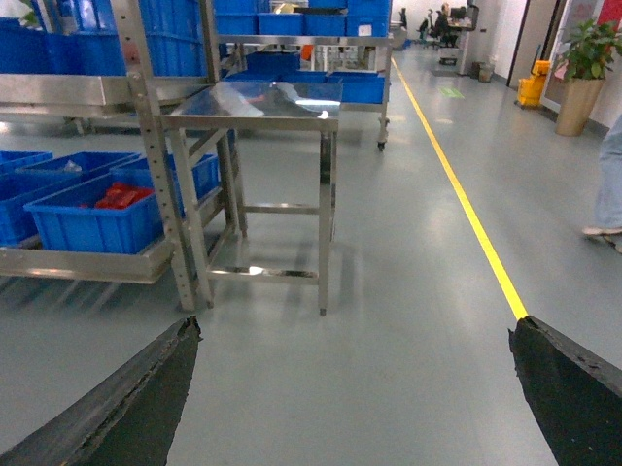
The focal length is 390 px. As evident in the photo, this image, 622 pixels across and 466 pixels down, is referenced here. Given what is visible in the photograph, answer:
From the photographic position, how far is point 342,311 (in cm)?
156.4

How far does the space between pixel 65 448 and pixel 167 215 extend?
4.362 feet

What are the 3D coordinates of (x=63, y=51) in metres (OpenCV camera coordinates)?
(-0.977, -0.740, 1.496)

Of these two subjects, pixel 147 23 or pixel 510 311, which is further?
pixel 510 311

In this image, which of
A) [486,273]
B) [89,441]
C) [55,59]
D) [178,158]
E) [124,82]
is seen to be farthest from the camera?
[486,273]

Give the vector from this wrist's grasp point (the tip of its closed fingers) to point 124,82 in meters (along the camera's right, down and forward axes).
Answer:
(-0.533, -0.463, 0.956)

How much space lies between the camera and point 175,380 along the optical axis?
86 mm

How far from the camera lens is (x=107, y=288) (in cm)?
168.0

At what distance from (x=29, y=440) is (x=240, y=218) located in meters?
1.972

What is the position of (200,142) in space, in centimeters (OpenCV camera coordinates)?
(-42.0, -36.4, 140.5)

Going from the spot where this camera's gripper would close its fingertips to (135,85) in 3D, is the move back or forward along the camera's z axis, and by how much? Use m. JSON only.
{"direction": "forward", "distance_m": 0.975}

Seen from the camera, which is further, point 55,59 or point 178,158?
point 55,59

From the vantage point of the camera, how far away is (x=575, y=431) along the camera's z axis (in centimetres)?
8.0

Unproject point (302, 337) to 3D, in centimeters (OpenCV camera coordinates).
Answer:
(-5.2, 35.0, 143.8)

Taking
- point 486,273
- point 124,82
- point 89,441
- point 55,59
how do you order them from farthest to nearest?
point 486,273 → point 55,59 → point 124,82 → point 89,441

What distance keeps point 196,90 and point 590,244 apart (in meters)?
2.062

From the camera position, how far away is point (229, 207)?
6.443ft

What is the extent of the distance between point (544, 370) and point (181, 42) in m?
1.707

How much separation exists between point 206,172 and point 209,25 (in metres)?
0.647

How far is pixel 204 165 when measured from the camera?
187.2 centimetres

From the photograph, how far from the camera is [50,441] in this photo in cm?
6.1

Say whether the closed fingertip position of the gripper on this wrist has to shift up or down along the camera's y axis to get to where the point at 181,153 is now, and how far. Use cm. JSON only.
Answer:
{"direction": "up", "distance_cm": 30.3}

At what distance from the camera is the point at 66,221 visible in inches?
48.79

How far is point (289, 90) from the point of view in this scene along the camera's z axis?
4.950 feet

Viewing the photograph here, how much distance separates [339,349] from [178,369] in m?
1.351

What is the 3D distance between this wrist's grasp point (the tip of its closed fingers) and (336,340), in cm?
137.1

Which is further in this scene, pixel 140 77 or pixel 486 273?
pixel 486 273
